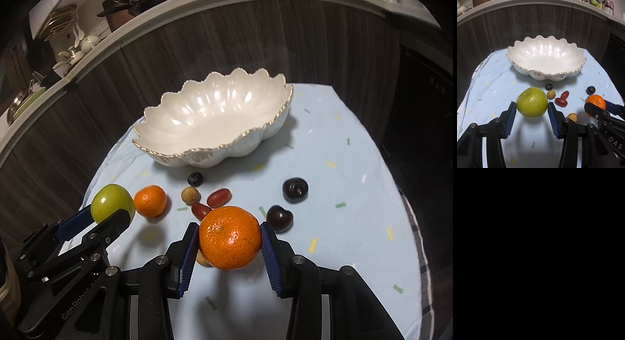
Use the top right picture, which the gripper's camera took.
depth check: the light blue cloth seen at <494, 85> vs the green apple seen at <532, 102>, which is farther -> The light blue cloth.
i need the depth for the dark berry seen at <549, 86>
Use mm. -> 232 millimeters.
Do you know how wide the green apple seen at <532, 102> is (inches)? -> 1.8 inches.
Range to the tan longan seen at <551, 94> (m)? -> 0.208 meters.
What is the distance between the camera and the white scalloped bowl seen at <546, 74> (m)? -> 0.199 meters.
